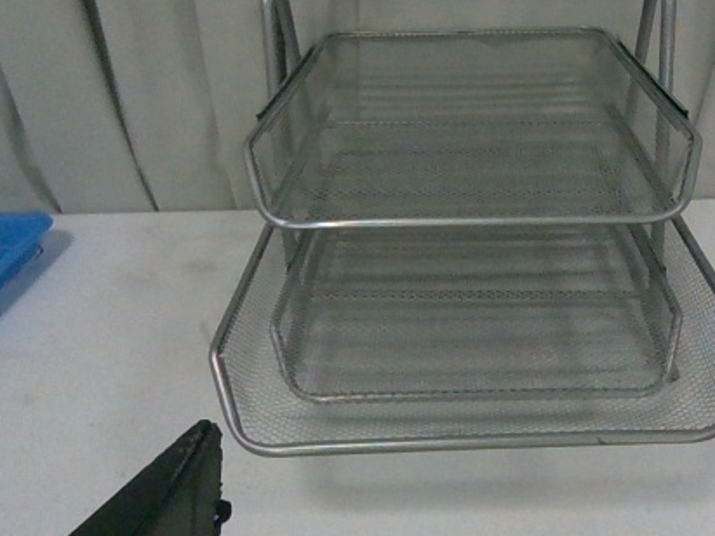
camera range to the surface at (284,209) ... 0.423 m
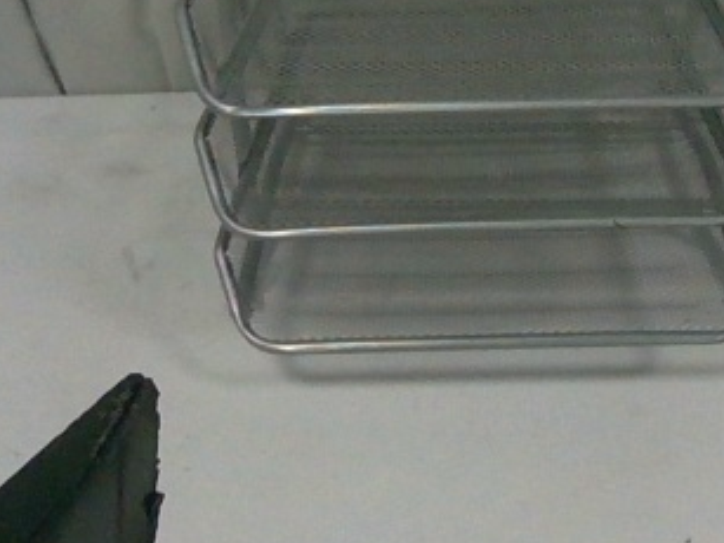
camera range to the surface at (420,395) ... 0.466 m
